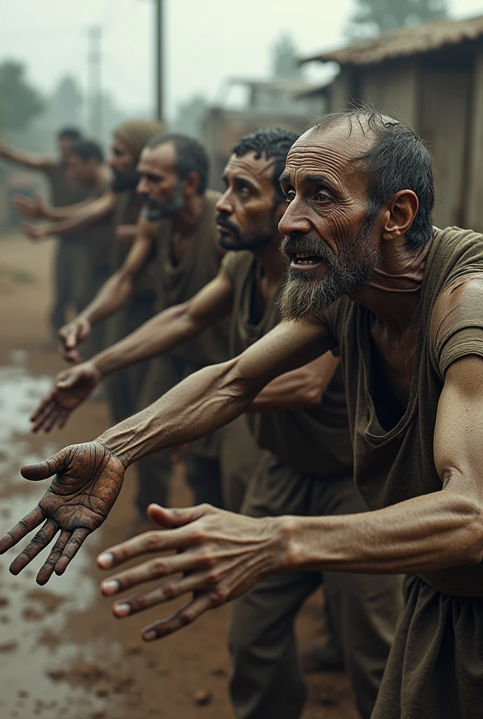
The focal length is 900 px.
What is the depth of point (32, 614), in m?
4.13
